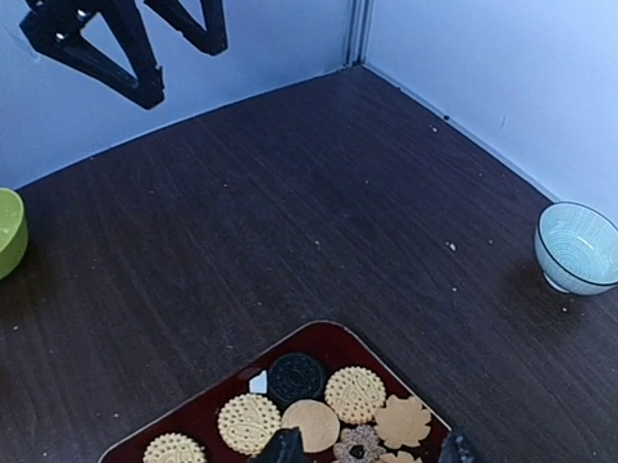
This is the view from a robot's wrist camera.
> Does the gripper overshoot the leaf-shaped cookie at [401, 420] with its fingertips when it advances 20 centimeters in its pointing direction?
yes
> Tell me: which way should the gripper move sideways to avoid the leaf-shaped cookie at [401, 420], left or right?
left
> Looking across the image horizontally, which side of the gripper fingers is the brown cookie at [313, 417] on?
left
